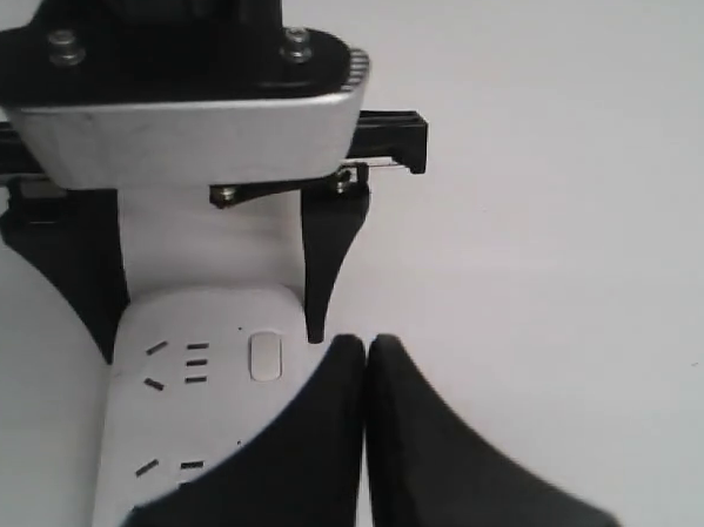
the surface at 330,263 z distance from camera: 218 mm.
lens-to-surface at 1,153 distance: 172 mm.
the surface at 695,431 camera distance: 260 mm.
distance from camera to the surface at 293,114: 118 mm.
